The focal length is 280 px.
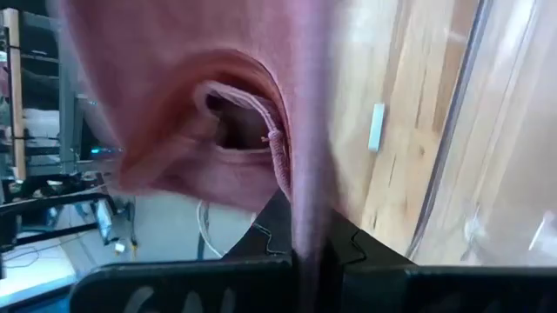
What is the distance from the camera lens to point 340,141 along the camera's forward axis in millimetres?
275

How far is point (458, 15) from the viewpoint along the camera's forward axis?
20.3cm

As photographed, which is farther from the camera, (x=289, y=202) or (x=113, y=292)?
(x=289, y=202)

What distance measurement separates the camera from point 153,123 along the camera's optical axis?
0.164 meters

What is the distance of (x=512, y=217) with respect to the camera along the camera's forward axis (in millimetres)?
192

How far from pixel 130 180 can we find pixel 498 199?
0.244 m

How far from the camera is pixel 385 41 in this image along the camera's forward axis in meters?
0.239

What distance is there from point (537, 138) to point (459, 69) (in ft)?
0.221

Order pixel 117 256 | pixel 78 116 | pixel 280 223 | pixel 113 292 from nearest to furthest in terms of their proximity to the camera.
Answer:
pixel 113 292
pixel 280 223
pixel 78 116
pixel 117 256

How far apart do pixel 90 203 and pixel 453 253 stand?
13.186 feet

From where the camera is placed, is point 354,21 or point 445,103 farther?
point 354,21

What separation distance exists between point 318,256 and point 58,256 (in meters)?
5.215

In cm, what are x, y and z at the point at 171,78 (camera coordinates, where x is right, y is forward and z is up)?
(-6.1, 15.6, 4.5)

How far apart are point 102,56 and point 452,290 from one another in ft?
0.586

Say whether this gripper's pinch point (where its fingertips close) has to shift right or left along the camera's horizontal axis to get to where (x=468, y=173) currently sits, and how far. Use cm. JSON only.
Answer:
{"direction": "right", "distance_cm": 12.9}

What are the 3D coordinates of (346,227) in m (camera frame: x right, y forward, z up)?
(0.018, 0.075, -0.018)

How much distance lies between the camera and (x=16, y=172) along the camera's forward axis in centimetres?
260.3

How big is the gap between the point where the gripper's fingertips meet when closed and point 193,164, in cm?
7.7

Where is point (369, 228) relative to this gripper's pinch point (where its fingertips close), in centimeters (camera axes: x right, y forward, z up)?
(7.2, 15.3, -4.5)

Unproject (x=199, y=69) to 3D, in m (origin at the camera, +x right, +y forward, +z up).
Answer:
(-0.044, 0.151, 0.048)

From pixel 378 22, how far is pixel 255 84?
167mm

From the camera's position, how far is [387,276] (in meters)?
0.039

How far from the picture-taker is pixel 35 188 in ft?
9.504

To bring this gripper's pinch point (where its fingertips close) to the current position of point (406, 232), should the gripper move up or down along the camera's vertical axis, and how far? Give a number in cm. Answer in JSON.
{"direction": "down", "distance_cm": 4.3}

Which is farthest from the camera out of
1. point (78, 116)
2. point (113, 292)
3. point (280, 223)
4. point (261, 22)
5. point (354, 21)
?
point (78, 116)

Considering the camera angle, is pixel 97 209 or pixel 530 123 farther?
pixel 97 209

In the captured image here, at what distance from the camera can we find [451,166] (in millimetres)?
214
